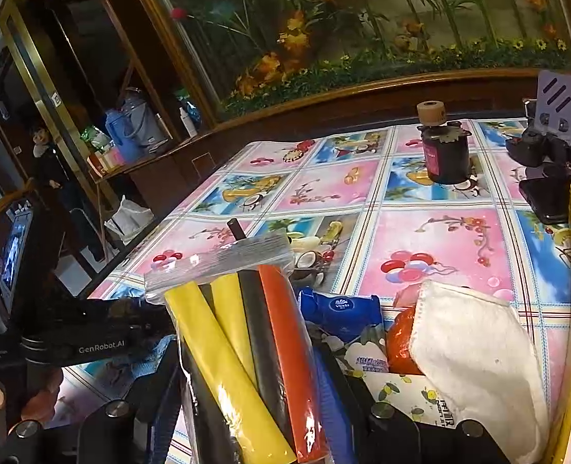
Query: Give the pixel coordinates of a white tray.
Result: Not in frame
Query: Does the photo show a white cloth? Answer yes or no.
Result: Yes
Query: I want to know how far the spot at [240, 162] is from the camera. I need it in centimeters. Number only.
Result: 62.2
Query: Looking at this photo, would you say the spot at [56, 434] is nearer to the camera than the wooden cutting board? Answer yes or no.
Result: Wooden cutting board not found
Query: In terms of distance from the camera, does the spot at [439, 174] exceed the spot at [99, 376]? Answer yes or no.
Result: Yes
